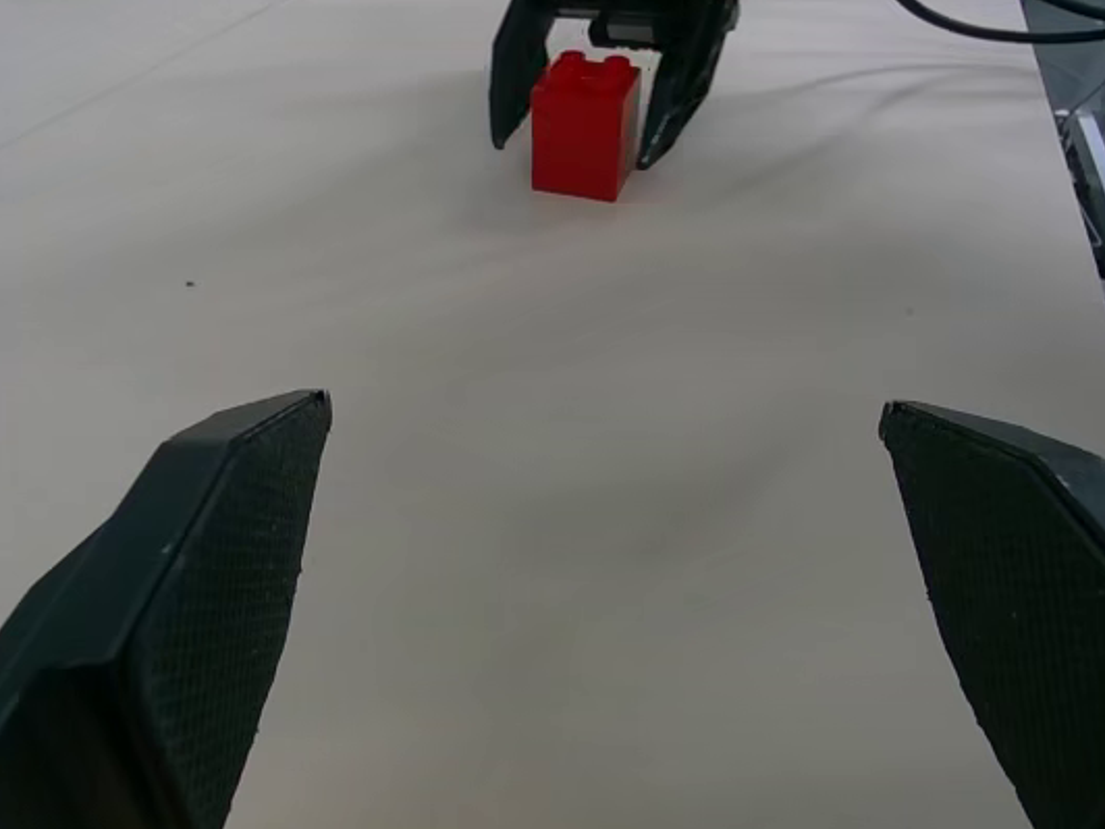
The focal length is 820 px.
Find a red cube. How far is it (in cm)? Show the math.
Pixel: (584, 100)
Edges: (578, 196), (589, 61)
Span in pixels = √((589 - 578)² + (196 - 61)²) = 135 px
Real span ≈ 4.8 cm
Distance from the camera = focal length · real span / span in pixels = 820 · 4.8 / 135 = 29.2 cm
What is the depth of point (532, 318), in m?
0.245
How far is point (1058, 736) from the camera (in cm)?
6.8
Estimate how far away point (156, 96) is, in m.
0.380
